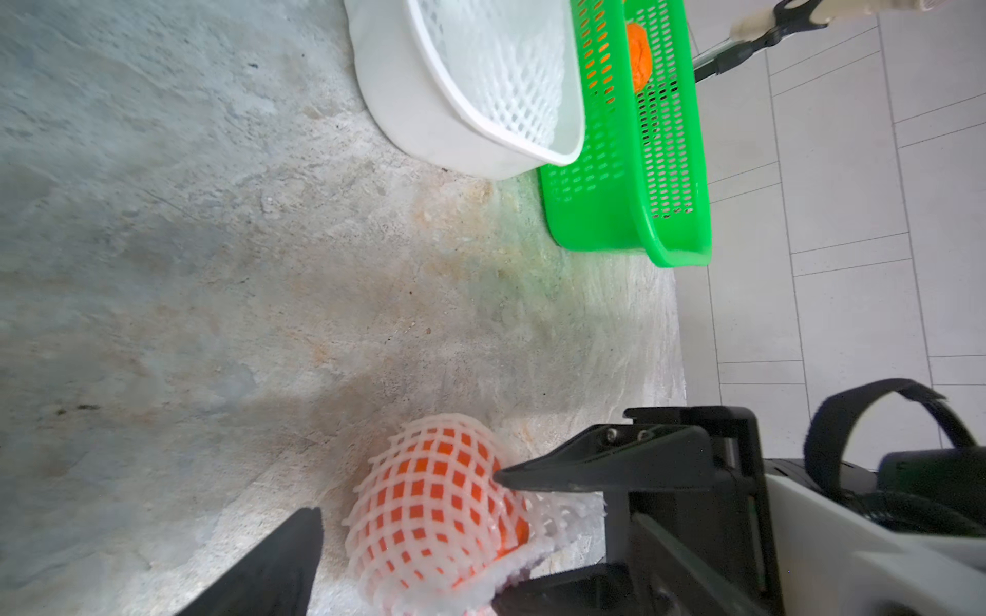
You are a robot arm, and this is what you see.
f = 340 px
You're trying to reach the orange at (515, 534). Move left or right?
right

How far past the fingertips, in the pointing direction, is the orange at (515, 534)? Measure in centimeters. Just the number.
2.7

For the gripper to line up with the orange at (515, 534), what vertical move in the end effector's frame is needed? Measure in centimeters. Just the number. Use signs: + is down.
+4.8

